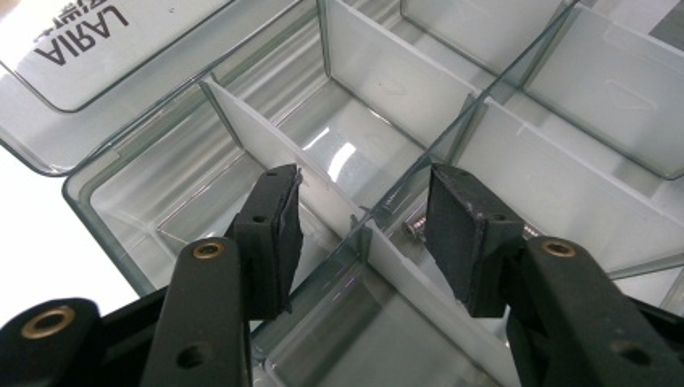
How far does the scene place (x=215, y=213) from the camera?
0.427ft

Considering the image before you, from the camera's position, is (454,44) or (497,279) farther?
(454,44)

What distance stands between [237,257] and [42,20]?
0.652ft

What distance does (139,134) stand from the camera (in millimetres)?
101

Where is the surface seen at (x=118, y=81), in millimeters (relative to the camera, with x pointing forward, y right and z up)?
(159, -102, 51)

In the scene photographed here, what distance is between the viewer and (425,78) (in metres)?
0.106

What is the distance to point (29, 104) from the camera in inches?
6.13

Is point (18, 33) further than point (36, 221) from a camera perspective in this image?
Yes

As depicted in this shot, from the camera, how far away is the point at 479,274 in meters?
0.071

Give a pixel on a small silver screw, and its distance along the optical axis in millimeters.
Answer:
(415,226), 123 millimeters

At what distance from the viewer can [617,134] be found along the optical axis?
12.8 cm

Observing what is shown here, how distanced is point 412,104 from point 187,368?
103mm

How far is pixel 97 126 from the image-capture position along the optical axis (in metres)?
0.150

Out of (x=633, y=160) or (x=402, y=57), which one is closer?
(x=402, y=57)

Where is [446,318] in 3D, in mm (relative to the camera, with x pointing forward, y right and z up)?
(99, 30, -36)

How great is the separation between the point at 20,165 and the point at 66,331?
0.134 m

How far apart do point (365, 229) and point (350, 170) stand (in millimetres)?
51

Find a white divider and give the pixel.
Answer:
(323, 194)

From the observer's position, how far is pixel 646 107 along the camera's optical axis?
114mm
